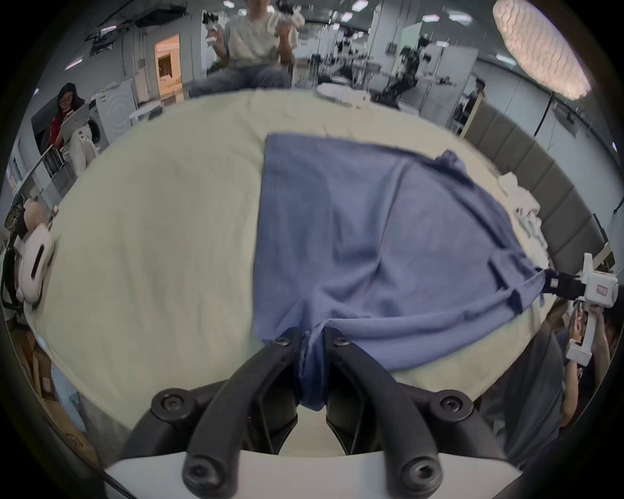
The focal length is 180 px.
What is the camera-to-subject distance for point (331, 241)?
0.202 m

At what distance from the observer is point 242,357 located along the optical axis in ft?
0.426

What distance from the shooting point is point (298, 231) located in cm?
20.5

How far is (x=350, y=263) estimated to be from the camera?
19.0 cm

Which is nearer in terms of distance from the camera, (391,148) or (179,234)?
(179,234)

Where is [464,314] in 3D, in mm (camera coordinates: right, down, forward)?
(189, 81, 168)

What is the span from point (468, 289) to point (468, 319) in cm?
5.0

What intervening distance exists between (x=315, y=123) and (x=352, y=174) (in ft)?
0.774

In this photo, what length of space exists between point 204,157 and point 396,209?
0.342 metres

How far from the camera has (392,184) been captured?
292mm

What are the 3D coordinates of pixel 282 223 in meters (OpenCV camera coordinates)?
(-0.035, -0.031, 0.208)

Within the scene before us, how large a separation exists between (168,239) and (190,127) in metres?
0.406

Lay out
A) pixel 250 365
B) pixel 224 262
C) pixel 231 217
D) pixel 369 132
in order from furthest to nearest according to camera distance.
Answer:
1. pixel 369 132
2. pixel 231 217
3. pixel 224 262
4. pixel 250 365

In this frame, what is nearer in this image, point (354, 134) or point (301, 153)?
point (301, 153)

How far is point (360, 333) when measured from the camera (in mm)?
142

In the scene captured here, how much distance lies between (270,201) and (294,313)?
14.1 centimetres

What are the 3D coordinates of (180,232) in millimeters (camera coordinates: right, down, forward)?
(-160, -21, 185)

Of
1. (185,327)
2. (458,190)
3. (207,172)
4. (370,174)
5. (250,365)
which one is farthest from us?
(458,190)

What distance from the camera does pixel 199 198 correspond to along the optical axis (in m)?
0.216

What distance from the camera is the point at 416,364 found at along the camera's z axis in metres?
0.137

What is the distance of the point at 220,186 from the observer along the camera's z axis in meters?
0.233

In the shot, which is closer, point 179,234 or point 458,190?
point 179,234

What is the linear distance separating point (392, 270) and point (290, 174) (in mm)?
195
